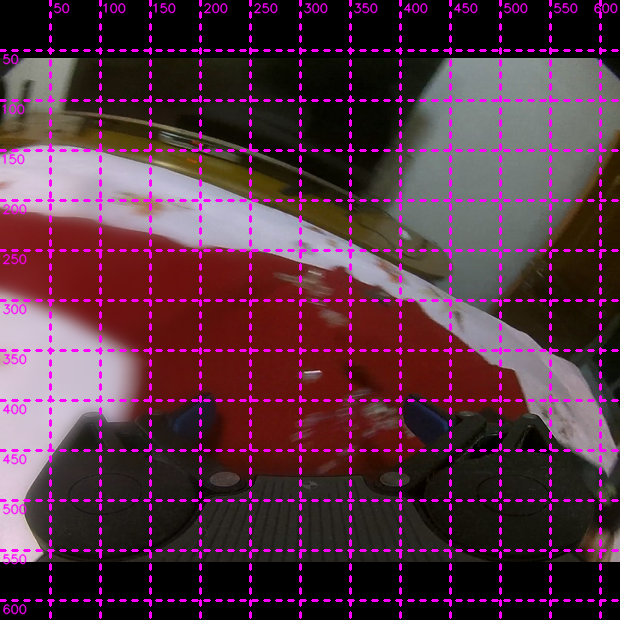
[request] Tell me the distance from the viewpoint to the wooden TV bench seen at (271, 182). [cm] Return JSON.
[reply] {"value_cm": 71.9}
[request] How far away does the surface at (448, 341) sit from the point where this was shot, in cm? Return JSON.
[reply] {"value_cm": 32.0}
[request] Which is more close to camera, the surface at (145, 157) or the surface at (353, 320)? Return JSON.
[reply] {"value": "surface at (353, 320)"}
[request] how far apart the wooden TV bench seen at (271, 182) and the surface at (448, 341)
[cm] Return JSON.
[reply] {"value_cm": 62.9}
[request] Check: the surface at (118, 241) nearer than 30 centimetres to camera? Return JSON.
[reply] {"value": true}
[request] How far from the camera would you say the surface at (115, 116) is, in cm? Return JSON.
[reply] {"value_cm": 57.8}
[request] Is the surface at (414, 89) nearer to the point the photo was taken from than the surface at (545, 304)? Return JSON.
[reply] {"value": true}
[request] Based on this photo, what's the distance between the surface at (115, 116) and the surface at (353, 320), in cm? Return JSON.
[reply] {"value_cm": 98.7}
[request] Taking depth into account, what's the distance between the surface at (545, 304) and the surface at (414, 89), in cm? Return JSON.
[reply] {"value_cm": 115.3}
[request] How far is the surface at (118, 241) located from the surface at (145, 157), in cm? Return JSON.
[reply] {"value_cm": 58.7}
